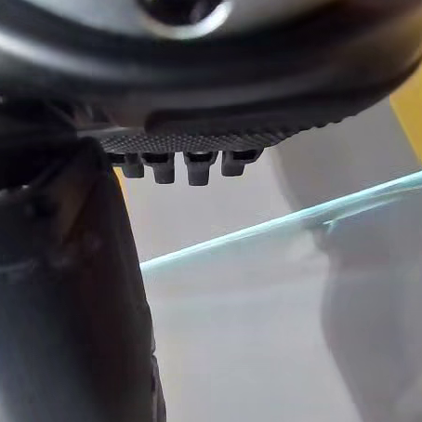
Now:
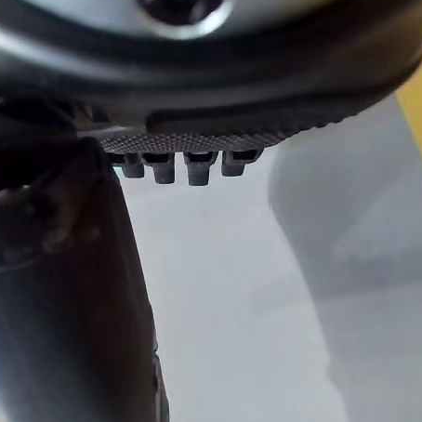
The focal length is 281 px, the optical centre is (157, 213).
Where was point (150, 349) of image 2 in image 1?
on the gripper
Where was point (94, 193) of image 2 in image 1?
on the gripper
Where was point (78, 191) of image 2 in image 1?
on the gripper
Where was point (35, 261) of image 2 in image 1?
on the gripper
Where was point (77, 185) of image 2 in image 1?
on the gripper
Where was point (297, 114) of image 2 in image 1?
on the gripper
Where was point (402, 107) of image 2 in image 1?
out of view
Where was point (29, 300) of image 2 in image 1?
on the gripper
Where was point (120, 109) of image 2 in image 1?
on the gripper
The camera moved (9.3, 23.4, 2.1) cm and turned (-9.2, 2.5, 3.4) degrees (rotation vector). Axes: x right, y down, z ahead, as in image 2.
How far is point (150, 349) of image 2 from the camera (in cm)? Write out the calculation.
Same point in image 1: it moves with the camera, so can't triangulate
Estimated depth ≈ 9.2 cm
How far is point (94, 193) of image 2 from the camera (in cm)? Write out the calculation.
Same point in image 1: it moves with the camera, so can't triangulate
Estimated depth ≈ 7.4 cm
